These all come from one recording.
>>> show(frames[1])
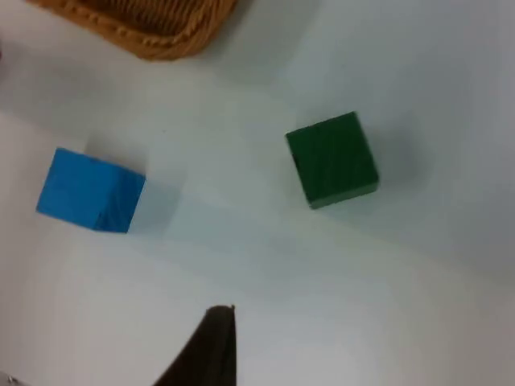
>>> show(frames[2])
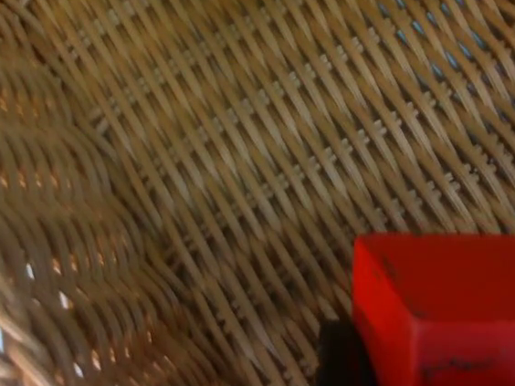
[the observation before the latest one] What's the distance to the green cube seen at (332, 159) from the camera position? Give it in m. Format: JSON {"value_m": 0.315}
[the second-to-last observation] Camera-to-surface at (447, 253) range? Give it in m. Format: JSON {"value_m": 0.342}
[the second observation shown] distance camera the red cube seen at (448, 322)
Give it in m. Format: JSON {"value_m": 0.077}
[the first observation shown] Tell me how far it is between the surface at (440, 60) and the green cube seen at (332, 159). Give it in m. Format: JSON {"value_m": 0.122}
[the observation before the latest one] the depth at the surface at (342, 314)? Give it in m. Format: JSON {"value_m": 0.349}
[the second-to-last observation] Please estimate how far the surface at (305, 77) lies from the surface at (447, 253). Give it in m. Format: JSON {"value_m": 0.165}
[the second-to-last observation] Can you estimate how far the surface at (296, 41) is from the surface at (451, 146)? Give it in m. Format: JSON {"value_m": 0.140}
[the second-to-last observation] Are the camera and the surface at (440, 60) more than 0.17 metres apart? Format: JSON {"value": true}
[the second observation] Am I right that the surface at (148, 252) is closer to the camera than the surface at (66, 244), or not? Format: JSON {"value": false}
